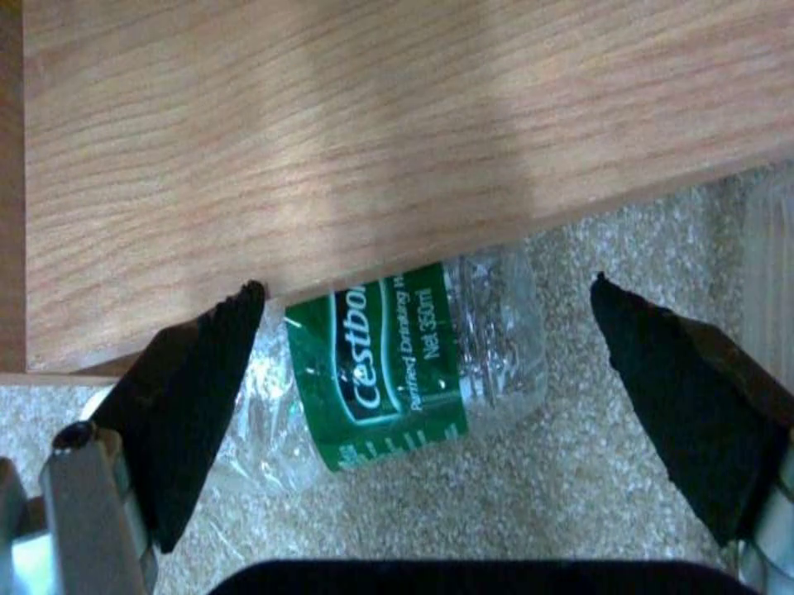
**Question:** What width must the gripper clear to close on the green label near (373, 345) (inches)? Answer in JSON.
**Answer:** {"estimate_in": 2.2}

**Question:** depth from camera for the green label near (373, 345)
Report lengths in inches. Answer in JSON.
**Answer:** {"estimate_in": 5.1}

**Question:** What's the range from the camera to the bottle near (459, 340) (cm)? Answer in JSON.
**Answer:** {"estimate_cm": 13.0}

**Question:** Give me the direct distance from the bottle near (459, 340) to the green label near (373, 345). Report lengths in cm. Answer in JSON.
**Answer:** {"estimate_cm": 2.8}

